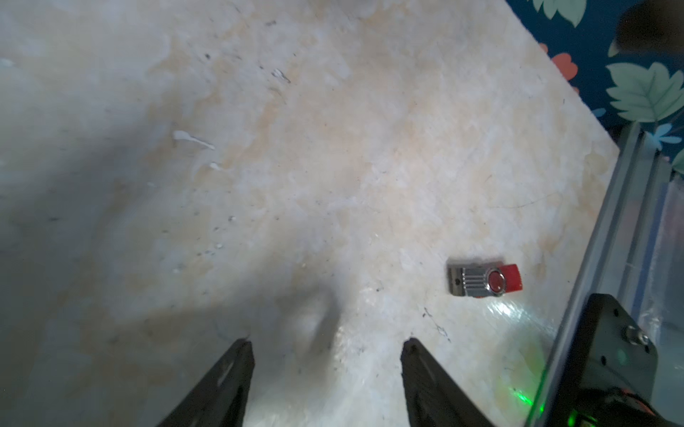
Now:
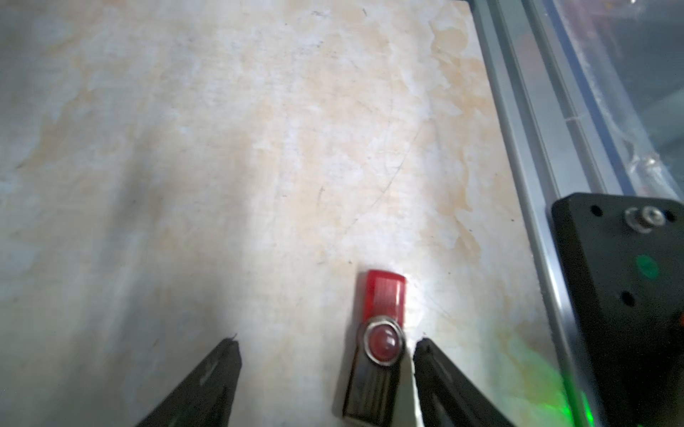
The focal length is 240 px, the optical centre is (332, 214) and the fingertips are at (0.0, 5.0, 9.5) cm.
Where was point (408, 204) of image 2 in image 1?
[525, 224]
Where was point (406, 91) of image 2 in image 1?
[558, 167]
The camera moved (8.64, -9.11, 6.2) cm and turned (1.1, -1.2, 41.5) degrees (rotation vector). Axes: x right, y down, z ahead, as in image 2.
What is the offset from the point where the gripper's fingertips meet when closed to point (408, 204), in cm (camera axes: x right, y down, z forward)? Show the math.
Same point in image 1: (525, 224)
Lens distortion: small
Corrected for the turn = (525, 224) rotated by (-1.1, 1.2, -41.5) degrees = (491, 95)
Parallax in y = 95 − 204 = -109 px
Pixels from centre = 95 − 214 = -119 px
Depth = (focal length × move down − pixels from centre × move ahead) / parallax = (240 × (-9.11) − (-119) × 6.2) / (-109) = (-2186.4 − (-737.8)) / (-109) = -1448.6 / (-109) = 13.3 cm
Right of the camera = (x − centre x) × depth / focal length = (408 − 332) × 13.3 / 240 = 4.2 cm
Down from the camera = (y − centre y) × depth / focal length = (204 − 214) × 13.3 / 240 = -0.6 cm
Offset = (right, down, depth) − fingertips = (4.2, -0.6, 13.3) − (0.0, 5.0, 9.5) = (4.2, -5.6, 3.8) cm
Would the fingertips close on that exact spot? no
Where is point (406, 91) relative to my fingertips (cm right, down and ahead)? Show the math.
Same point in image 1: (558, 167)
Lens distortion: small
Corrected for the turn = (558, 167) rotated by (-1.1, 1.2, -41.5) degrees = (477, 30)
Parallax in x = 477 − 406 = 71 px
Pixels from centre = 477 − 332 = 145 px
Depth = (focal length × move right − pixels from centre × move ahead) / parallax = (240 × 8.64 − 145 × 6.2) / 71 = (2073.6 − 899) / 71 = 1174.6 / 71 = 16.5 cm
Right of the camera ≈ 5.1 cm
Down from the camera ≈ -7.9 cm
Offset = (right, down, depth) − fingertips = (5.1, -7.9, 16.5) − (0.0, 5.0, 9.5) = (5.1, -12.9, 7.0) cm
Would the fingertips close on that exact spot? no
